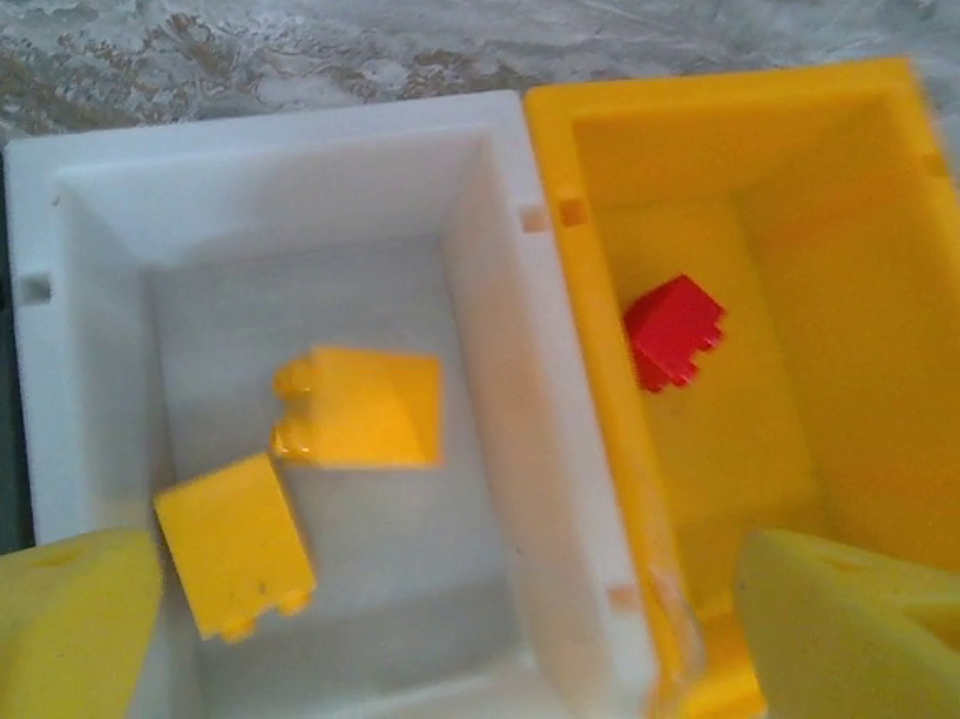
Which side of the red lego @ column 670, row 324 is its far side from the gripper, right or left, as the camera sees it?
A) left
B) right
B
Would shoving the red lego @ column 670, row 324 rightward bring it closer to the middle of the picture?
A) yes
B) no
B
